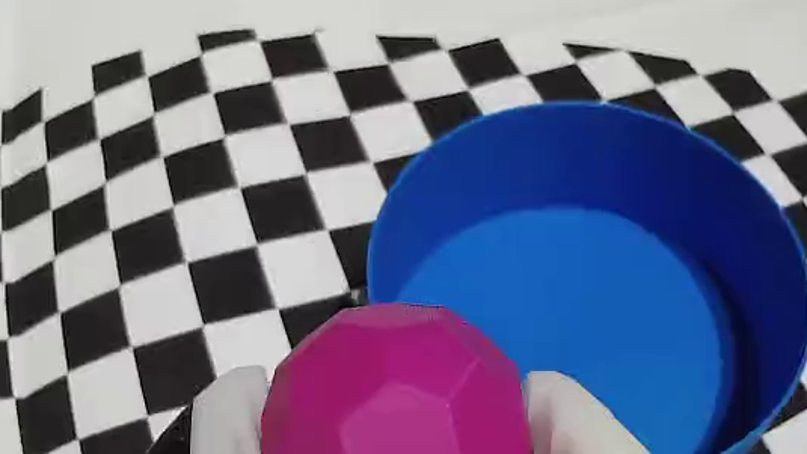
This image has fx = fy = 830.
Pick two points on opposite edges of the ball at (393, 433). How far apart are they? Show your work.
Real size ≈ 3.6 cm
Edges: (263, 449), (525, 418)
Apparent size = √((525 − 263)² + (449 − 418)²) = 264 px
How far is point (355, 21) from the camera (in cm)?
27.9
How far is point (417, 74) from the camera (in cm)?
26.5
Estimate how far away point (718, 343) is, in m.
0.207
